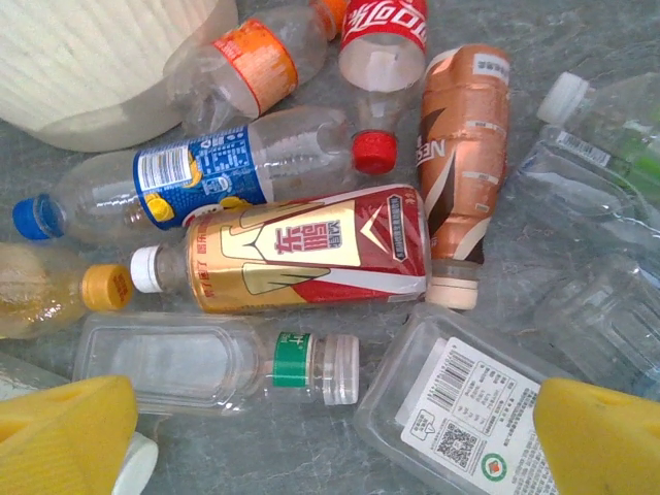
what depth is the surface at 258,480 at
Roughly 25.4 cm.
Find the depth of the surface at 543,401.
Somewhere near 9.1 cm.
Need depth of the surface at 132,200 from the camera.
Depth: 25.7 cm.
